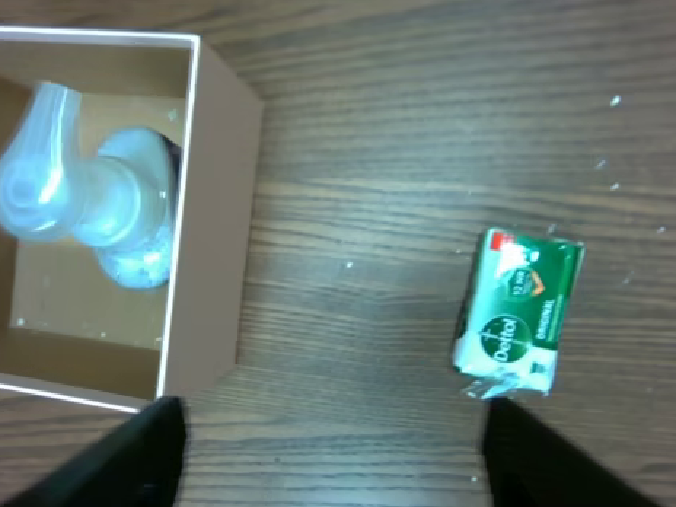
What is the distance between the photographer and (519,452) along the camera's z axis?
7.7 centimetres

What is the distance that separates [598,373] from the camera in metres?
0.29

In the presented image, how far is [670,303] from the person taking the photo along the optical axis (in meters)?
0.29

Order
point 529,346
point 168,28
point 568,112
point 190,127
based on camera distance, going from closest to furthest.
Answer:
point 190,127 → point 529,346 → point 568,112 → point 168,28

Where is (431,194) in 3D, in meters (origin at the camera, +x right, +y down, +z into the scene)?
(0.060, -0.038, 0.307)

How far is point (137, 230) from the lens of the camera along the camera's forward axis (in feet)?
0.71

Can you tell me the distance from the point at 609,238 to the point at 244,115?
236mm

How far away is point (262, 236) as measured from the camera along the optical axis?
0.32m

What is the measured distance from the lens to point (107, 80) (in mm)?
307

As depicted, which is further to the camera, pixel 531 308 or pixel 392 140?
pixel 392 140

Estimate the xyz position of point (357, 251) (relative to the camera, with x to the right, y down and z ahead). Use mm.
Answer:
(13, -1, 314)

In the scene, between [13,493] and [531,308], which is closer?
[531,308]

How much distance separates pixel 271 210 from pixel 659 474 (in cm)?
29.1

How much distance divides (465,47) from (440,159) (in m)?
0.07

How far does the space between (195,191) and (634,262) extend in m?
0.26

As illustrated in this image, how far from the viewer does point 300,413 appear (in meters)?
0.32

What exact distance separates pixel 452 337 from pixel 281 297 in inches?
4.53

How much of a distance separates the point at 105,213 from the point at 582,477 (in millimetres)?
192

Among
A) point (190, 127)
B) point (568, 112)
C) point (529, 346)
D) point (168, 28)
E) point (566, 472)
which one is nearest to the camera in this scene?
point (566, 472)

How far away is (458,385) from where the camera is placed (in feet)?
1.00

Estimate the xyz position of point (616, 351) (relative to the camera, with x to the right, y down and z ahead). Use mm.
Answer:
(170, 60, 290)

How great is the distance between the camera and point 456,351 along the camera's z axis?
28.2cm

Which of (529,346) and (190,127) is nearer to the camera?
(190,127)
